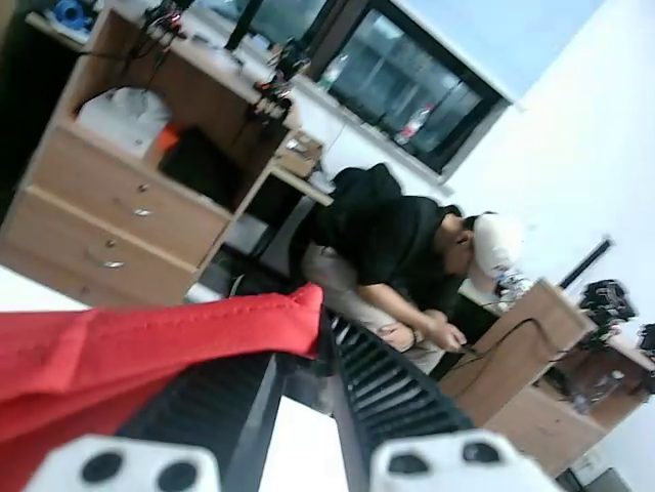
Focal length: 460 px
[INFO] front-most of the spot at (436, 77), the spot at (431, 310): the spot at (431, 310)
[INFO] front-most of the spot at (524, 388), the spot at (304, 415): the spot at (304, 415)
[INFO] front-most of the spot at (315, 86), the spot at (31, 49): the spot at (31, 49)
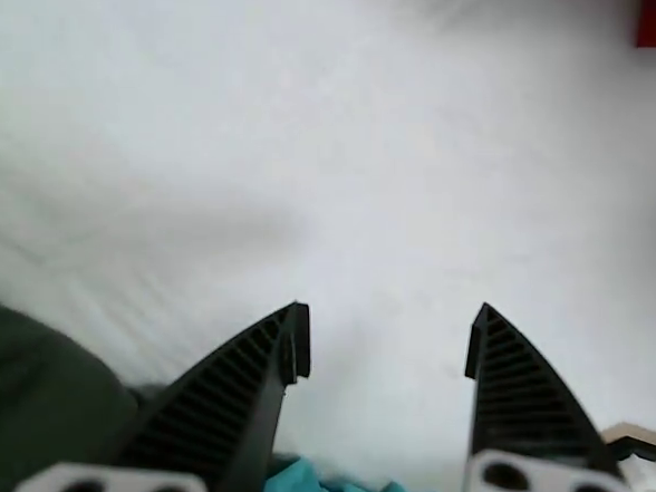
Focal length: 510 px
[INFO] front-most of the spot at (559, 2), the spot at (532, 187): the spot at (559, 2)
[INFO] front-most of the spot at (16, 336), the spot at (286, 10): the spot at (286, 10)
